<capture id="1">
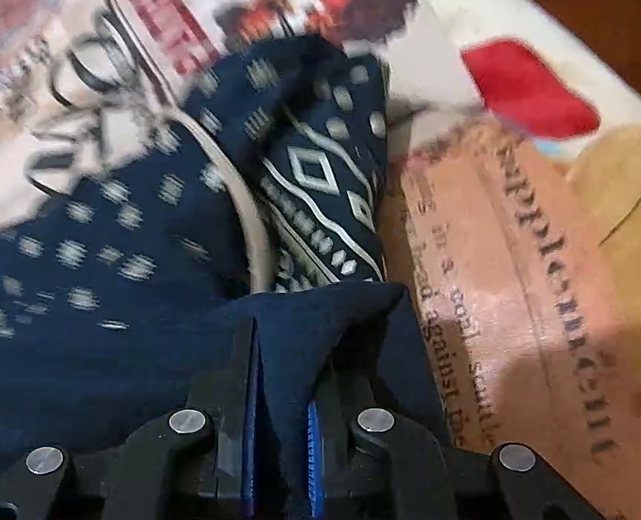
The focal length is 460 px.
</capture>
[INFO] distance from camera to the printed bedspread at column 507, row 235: 16.9 centimeters
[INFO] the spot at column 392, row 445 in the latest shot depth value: 7.3 centimeters
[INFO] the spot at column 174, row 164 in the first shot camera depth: 17.1 centimeters
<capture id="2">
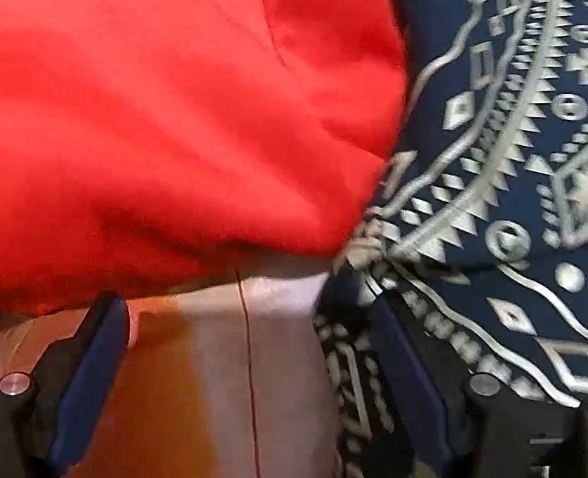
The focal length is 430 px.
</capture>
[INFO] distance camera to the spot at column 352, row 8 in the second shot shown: 12.6 centimeters
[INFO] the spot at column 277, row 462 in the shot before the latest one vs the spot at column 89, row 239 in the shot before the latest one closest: The spot at column 277, row 462 in the shot before the latest one
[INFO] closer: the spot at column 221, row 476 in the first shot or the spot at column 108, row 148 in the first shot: The spot at column 221, row 476 in the first shot
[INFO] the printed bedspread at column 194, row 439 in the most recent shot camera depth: 12.6 centimeters
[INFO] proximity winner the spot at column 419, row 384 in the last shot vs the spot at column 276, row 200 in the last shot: The spot at column 419, row 384 in the last shot
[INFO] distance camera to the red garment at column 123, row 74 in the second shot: 11.4 centimeters
